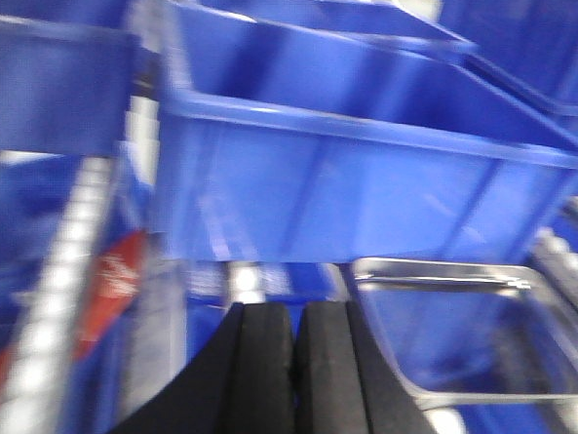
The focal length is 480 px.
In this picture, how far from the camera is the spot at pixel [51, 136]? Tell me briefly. 59.6 cm.
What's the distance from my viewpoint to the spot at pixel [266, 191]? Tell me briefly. Estimated at 43.2 cm.
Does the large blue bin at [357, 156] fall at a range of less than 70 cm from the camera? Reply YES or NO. YES.
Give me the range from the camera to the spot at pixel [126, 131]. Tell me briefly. Around 61.9 cm.
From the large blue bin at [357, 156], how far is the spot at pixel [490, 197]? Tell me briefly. Around 18.2 cm.
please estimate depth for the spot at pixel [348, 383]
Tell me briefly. Estimated at 8.5 cm.
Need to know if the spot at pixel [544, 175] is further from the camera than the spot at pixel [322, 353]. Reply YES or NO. YES.
